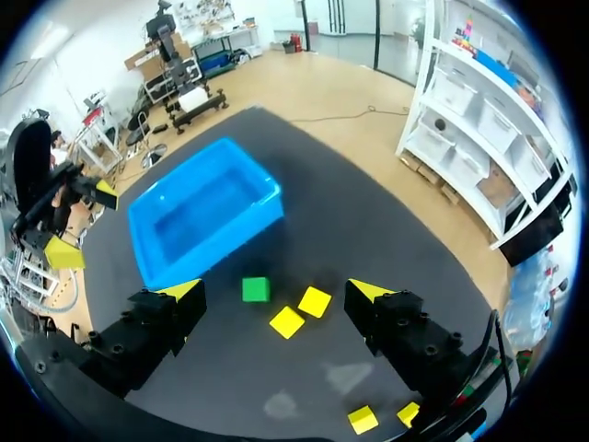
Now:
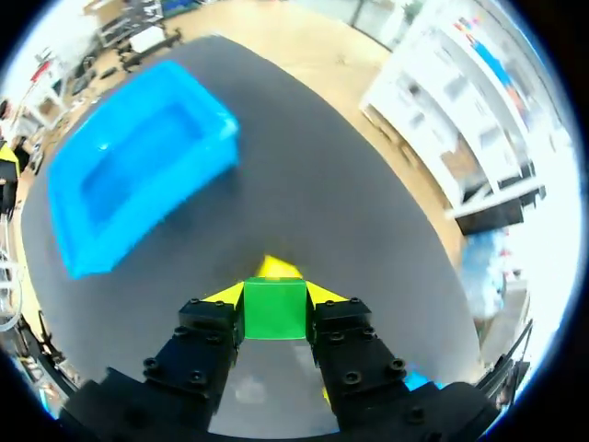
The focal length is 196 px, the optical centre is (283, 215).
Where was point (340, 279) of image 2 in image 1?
hidden
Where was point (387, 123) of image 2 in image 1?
[424, 165]
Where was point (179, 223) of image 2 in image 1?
[239, 261]
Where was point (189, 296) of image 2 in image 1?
[242, 316]
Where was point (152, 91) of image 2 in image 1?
[213, 160]
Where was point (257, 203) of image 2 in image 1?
[299, 246]
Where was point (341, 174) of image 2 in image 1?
[366, 219]
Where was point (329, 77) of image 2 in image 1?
[364, 129]
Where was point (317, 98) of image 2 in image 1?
[343, 159]
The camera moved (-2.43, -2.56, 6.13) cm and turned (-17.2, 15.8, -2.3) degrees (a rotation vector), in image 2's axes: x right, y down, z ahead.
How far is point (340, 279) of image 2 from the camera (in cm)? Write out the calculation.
In image 1: hidden, so can't triangulate
Estimated depth ~ 20.1 cm
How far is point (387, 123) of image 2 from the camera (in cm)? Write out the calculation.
In image 1: (424, 165)
Lens distortion: too large to triangulate
Estimated depth ~ 112.3 cm
